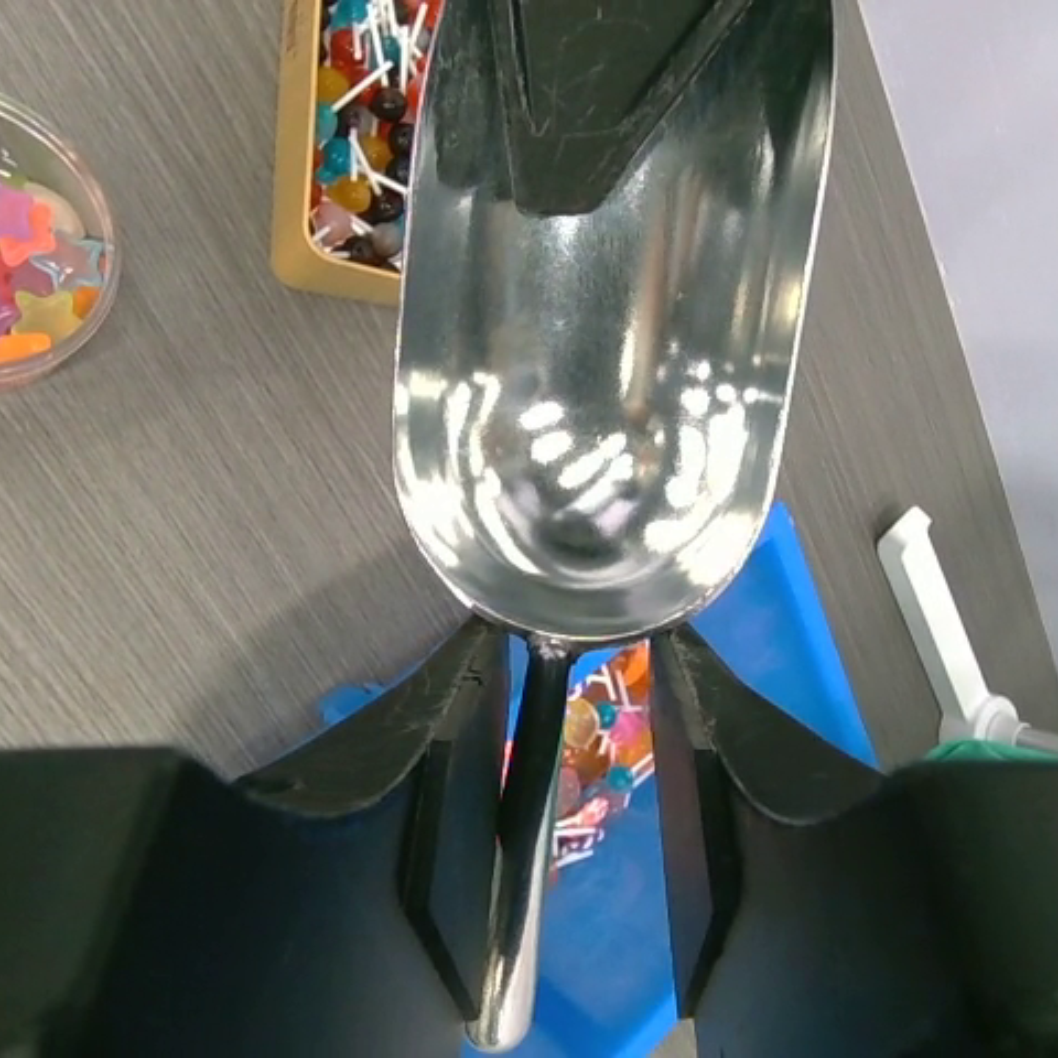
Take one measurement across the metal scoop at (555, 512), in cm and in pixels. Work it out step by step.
Real span ≈ 5.4 cm
Edges: (398, 493), (754, 537)
Apparent span = √((754 - 398)² + (537 - 493)²) = 359 px
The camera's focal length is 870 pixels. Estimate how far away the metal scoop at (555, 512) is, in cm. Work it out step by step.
Distance = focal length × real span / apparent span = 870 × 5.4 / 359 = 13.1 cm
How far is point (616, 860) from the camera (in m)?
0.41
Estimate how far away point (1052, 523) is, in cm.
62.5
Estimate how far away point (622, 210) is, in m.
0.13
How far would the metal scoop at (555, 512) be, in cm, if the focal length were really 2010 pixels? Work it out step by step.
Distance = focal length × real span / apparent span = 2010 × 5.4 / 359 = 30.2 cm
